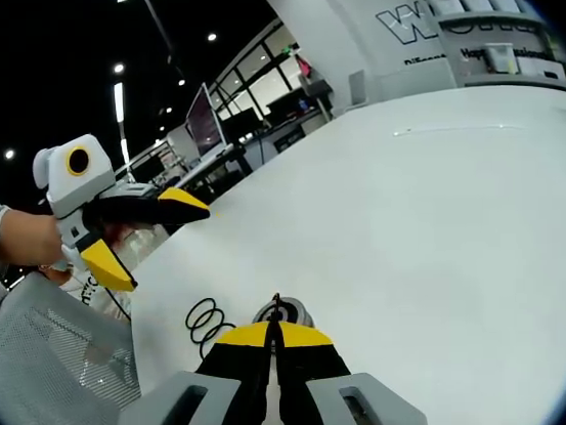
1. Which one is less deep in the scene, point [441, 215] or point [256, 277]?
point [441, 215]
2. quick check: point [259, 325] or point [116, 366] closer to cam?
point [259, 325]
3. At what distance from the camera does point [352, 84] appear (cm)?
202.2 cm
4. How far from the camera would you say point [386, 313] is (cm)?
11.9 cm
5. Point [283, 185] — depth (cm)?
44.1 cm
